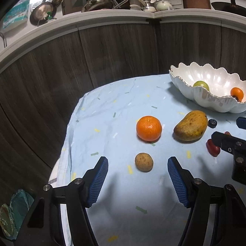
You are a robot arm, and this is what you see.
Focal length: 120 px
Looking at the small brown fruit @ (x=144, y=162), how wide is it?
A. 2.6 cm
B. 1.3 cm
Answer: A
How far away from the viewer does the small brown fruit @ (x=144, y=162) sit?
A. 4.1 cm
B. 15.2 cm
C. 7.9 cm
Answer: B
